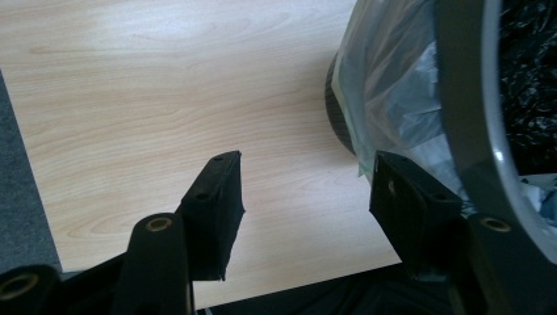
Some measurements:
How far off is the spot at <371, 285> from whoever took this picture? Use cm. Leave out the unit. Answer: 45.9
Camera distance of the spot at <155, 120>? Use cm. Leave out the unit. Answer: 35.5
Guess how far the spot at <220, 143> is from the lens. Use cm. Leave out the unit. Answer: 36.8
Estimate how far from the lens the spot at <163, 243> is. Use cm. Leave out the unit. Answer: 6.2
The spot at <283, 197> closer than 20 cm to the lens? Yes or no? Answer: No.
